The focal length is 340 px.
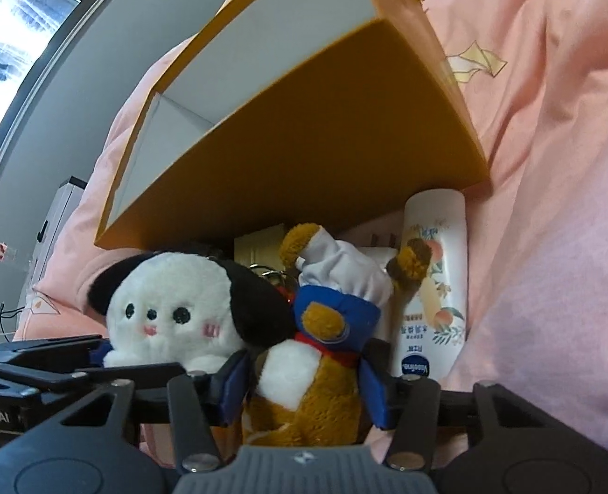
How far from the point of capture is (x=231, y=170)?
0.172 meters

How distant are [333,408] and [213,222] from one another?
0.482 feet

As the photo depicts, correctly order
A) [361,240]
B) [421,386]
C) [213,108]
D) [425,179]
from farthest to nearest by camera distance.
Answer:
[213,108], [361,240], [425,179], [421,386]

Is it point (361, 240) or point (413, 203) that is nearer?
point (413, 203)

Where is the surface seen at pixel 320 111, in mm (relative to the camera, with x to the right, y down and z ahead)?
(7, -55, 134)

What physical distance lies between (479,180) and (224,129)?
0.129 m

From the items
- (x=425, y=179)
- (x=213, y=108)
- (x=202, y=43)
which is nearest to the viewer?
(x=425, y=179)

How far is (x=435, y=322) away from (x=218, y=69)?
12.69 inches

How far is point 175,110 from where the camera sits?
1.238ft

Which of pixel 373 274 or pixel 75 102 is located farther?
pixel 75 102

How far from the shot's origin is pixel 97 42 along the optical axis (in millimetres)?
1075

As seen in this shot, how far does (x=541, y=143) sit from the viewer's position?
0.121 metres

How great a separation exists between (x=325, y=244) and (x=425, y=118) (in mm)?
68

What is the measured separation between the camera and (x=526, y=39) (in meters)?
0.159

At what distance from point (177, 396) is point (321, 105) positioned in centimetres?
11.4

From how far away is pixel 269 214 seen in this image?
0.693 ft

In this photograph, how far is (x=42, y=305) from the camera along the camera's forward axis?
1.061ft

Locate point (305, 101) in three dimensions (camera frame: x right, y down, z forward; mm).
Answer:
(1, -57, 129)

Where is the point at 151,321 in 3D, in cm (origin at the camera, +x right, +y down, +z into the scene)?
(-7.1, 3.3, 14.7)

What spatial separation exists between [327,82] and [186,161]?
0.273 ft

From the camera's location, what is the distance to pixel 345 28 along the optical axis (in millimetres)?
283

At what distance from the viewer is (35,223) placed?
1069 mm

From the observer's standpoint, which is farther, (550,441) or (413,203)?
(413,203)
